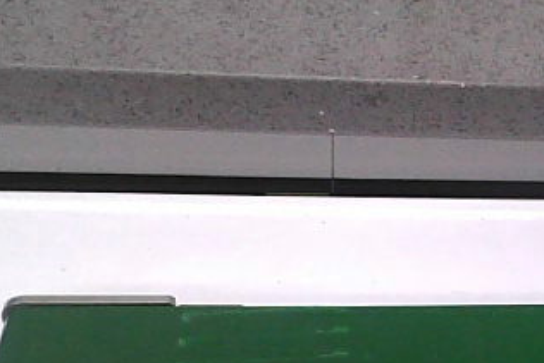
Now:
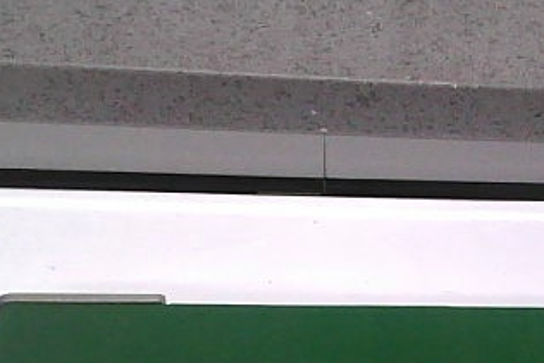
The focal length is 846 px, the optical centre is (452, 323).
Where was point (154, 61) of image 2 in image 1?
[162, 63]
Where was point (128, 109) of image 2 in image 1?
[136, 111]
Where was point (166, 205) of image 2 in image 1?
[175, 207]
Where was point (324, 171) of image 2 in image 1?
[332, 171]
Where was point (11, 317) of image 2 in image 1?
[22, 319]
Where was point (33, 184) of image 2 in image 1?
[43, 187]
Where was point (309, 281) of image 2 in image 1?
[317, 281]
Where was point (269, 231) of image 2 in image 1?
[277, 231]
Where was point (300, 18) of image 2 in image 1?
[307, 18]
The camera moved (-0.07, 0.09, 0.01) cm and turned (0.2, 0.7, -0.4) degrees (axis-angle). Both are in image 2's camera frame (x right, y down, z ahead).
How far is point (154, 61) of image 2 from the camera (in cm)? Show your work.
In image 1: (162, 63)
Lens distortion: small
With the camera's turn undone = (162, 63) rotated by (-0.2, -0.7, 0.4) degrees = (153, 63)
Disparity in y = 63 - 61 = 2 px, too small to triangulate
Depth ≈ 50.6 cm
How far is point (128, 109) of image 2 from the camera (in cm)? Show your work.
In image 1: (136, 111)
Lens distortion: small
With the camera's turn undone = (136, 111) rotated by (-0.2, -0.7, 0.4) degrees = (126, 111)
Disparity in x = 126 - 128 = -2 px, too small to triangulate
Depth ≈ 51.9 cm
